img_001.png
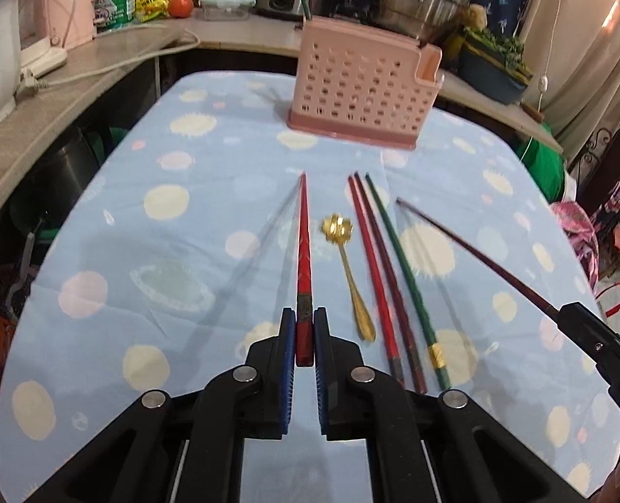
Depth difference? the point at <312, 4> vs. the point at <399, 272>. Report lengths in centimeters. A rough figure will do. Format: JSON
{"answer_cm": 37}
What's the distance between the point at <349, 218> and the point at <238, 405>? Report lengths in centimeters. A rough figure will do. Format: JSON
{"answer_cm": 24}
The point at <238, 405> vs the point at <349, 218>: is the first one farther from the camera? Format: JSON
{"answer": false}
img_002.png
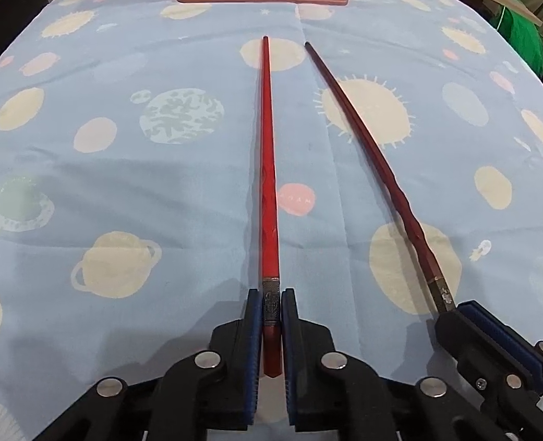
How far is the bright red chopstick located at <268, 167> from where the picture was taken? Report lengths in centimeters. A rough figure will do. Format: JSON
{"answer_cm": 16}
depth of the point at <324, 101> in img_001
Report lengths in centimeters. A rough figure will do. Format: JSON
{"answer_cm": 33}
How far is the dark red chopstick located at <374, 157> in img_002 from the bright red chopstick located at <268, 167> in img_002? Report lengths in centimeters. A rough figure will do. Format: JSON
{"answer_cm": 6}
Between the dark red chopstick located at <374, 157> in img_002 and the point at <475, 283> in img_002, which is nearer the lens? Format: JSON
{"answer": "point at <475, 283> in img_002"}
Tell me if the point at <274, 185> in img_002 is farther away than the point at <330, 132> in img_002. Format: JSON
{"answer": false}
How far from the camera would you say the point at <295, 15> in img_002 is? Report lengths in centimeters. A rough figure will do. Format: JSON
{"answer_cm": 25}
